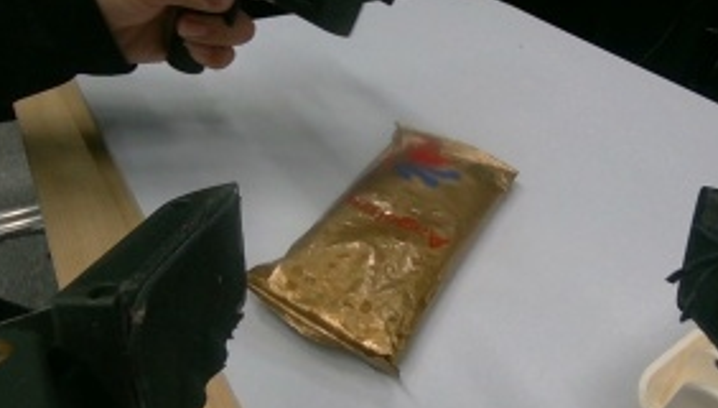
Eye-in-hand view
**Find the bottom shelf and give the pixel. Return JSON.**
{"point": null}

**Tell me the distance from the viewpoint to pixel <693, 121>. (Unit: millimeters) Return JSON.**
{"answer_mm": 470}

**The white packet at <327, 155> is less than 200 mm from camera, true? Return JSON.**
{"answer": null}

